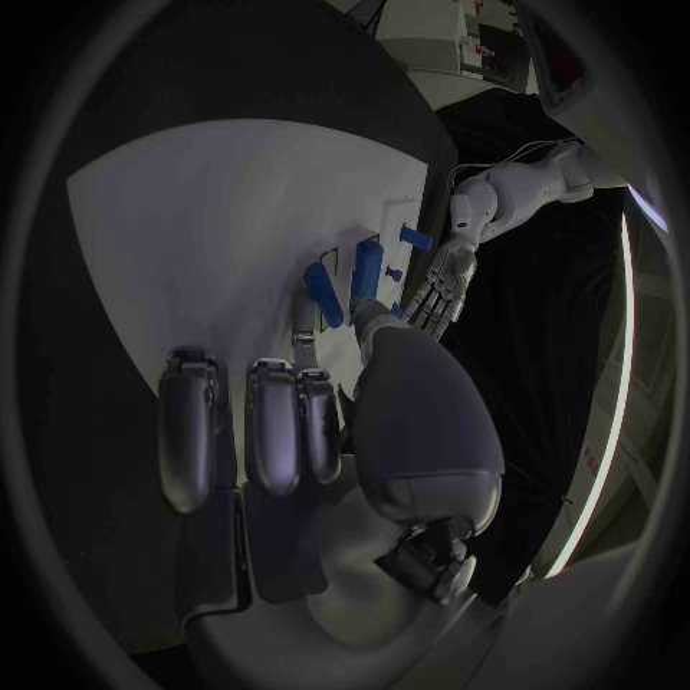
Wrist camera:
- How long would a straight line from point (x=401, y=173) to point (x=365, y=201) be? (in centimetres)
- The distance is about 8.7 centimetres.
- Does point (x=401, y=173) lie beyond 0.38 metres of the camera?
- No.
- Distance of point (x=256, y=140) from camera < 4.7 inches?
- Yes.
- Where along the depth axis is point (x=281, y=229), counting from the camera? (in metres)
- I'd estimate 0.105 metres.
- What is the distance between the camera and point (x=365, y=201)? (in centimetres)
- I'd say 16.2 centimetres.
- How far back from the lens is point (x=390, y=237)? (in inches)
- It's 8.7 inches away.
